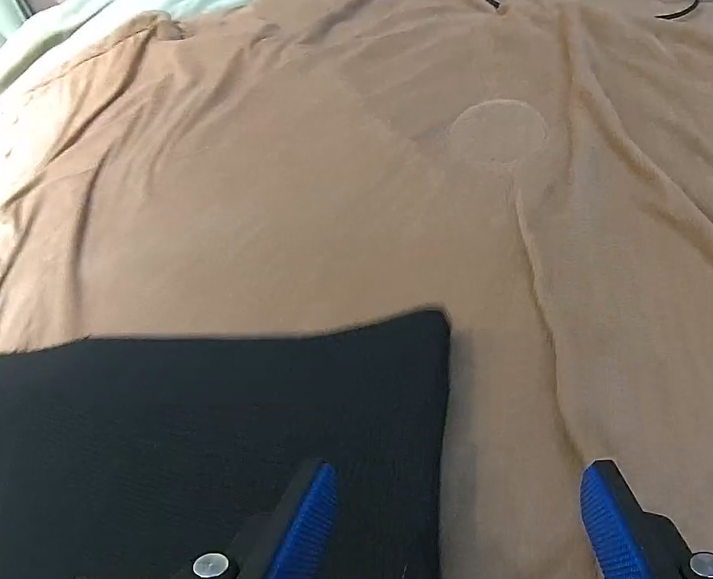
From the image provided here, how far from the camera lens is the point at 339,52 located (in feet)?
1.24

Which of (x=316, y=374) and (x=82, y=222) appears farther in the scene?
(x=82, y=222)

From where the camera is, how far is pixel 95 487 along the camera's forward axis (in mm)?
211

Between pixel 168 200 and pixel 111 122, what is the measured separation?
0.775ft

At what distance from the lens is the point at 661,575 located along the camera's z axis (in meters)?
0.06

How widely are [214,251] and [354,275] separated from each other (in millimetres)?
92

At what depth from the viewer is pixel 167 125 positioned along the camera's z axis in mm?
407

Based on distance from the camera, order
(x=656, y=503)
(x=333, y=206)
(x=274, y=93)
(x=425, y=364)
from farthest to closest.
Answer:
(x=274, y=93) > (x=333, y=206) > (x=425, y=364) > (x=656, y=503)

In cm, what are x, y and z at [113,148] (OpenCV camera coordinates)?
(-23.5, -13.6, 43.1)

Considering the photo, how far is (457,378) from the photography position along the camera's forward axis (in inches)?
7.27

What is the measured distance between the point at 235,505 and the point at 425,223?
147mm

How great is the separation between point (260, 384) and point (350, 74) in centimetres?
24.0

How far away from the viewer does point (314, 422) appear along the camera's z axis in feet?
0.62

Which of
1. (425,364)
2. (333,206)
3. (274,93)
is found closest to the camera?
(425,364)

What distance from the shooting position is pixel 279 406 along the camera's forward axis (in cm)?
19.9

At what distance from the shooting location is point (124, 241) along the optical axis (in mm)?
324

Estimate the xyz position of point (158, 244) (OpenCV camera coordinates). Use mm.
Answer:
(-125, -30, 302)

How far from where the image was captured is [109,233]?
1.111 ft

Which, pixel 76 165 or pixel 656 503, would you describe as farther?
pixel 76 165

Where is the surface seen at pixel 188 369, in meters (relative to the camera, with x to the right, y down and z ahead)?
(-0.080, 0.035, 0.228)

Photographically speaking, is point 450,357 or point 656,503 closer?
point 656,503

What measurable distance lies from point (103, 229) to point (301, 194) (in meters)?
0.18

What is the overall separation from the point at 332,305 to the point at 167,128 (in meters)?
0.28
